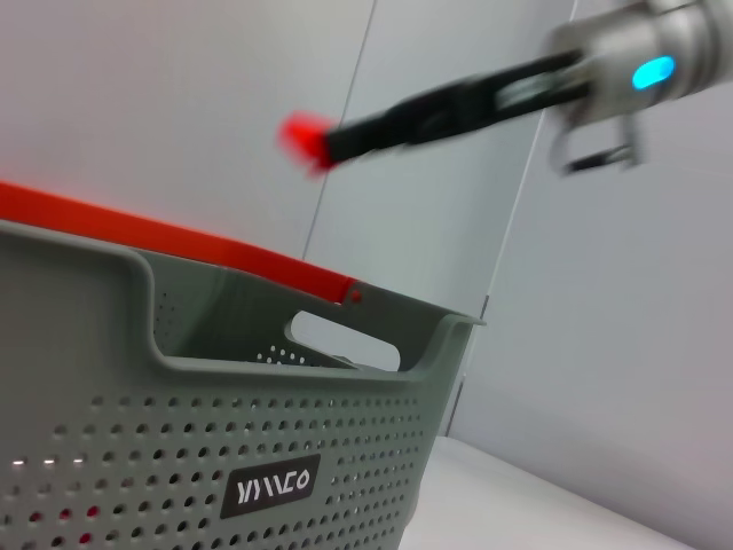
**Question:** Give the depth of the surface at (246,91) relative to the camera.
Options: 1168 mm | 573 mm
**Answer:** 573 mm

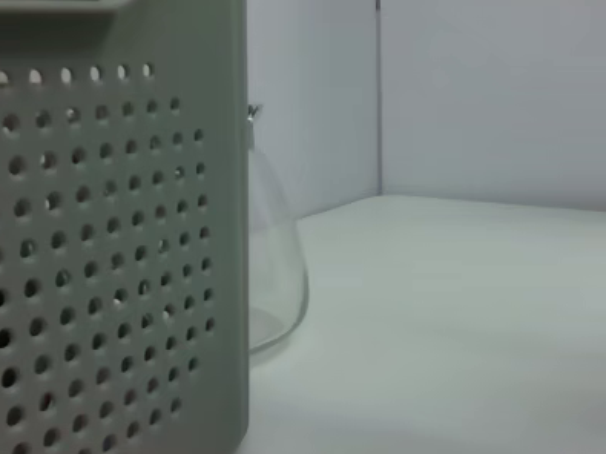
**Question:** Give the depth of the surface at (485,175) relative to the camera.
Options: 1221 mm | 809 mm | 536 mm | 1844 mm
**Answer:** 809 mm

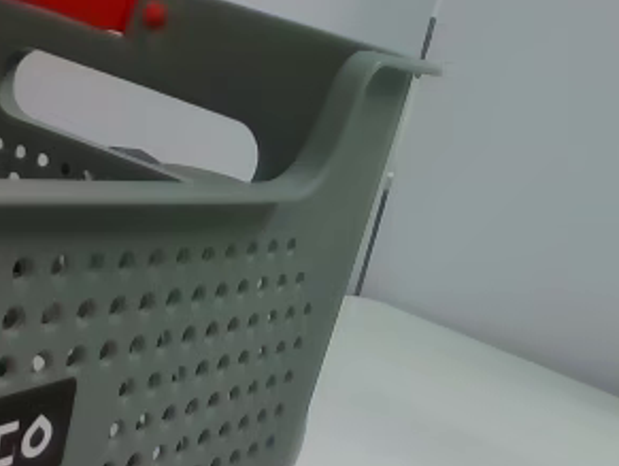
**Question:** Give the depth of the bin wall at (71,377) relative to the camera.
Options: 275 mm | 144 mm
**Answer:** 275 mm

